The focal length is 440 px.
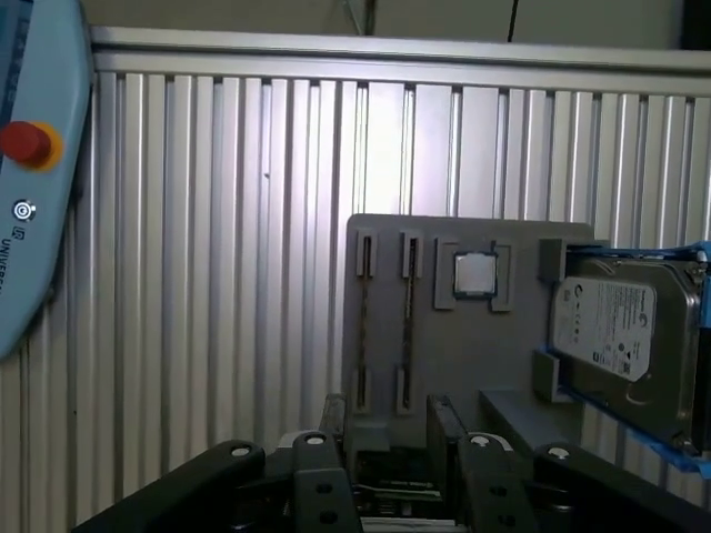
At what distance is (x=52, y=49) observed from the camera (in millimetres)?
327

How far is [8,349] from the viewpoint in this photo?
34.3cm

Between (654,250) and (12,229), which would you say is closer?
(654,250)

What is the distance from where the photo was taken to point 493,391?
1.203 ft

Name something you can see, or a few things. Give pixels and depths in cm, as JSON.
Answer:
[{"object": "flat grey plastic holder tray", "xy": [443, 356], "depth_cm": 36.5}, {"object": "small square silver processor chip", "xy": [474, 274], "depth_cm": 35.1}, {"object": "red button", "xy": [23, 142], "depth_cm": 31.1}]

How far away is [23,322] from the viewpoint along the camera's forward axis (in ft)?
1.122

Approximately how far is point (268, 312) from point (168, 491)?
0.284 meters

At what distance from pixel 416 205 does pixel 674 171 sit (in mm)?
223

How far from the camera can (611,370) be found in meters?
0.279

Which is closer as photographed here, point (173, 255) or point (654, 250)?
point (654, 250)

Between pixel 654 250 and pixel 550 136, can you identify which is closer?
pixel 654 250

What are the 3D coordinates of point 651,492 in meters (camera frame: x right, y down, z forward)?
(0.061, 0.046, 0.090)

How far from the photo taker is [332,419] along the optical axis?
13.5 centimetres

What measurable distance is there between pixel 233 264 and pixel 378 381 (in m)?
0.155

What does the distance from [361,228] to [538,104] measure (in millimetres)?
181

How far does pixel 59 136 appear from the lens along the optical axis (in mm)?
330

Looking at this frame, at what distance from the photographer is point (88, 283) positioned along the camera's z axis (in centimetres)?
36.7

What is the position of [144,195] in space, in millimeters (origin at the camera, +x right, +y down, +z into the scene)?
(-177, -64, 366)
